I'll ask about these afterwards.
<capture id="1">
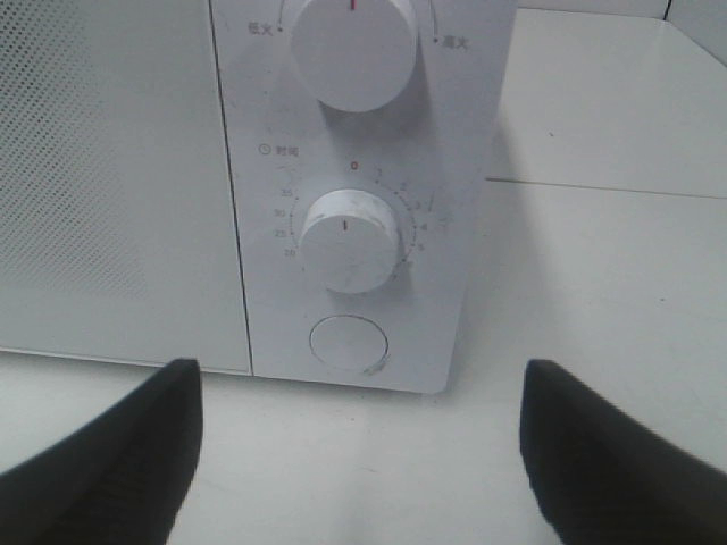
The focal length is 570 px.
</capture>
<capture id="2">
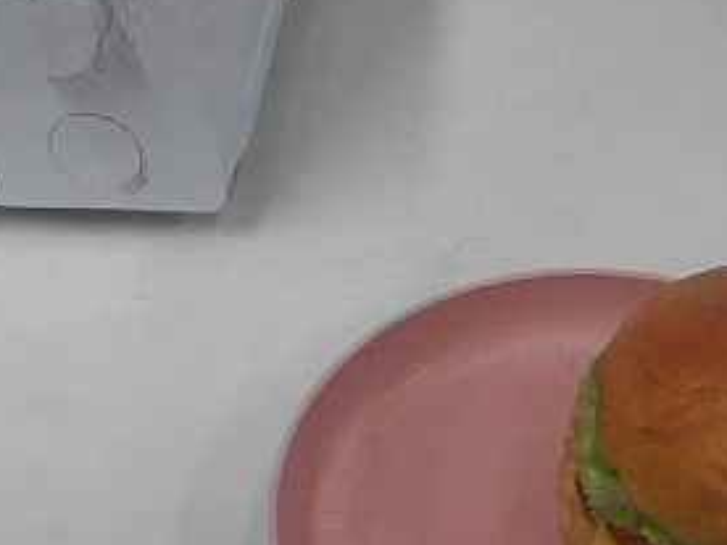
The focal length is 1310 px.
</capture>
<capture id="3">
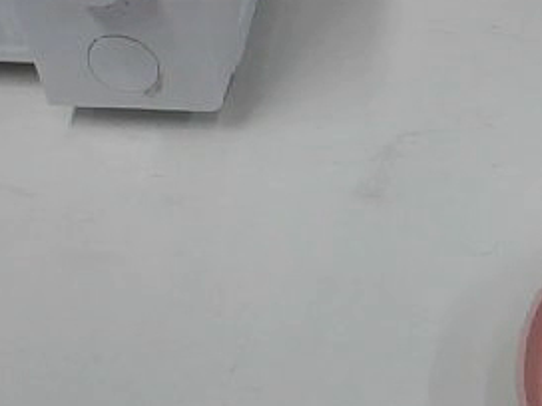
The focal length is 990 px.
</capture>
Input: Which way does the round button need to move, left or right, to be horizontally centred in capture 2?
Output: right
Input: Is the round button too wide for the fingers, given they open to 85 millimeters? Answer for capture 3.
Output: no
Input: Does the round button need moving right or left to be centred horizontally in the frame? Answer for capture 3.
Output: right
